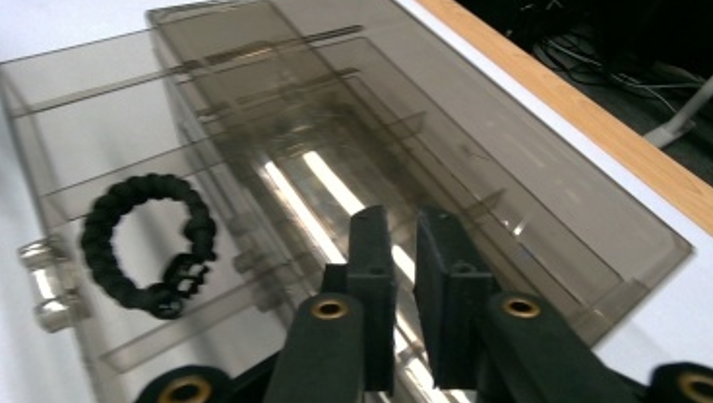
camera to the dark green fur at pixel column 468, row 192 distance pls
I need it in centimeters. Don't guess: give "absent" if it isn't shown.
absent
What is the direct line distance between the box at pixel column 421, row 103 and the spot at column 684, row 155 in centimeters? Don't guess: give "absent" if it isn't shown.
159.1
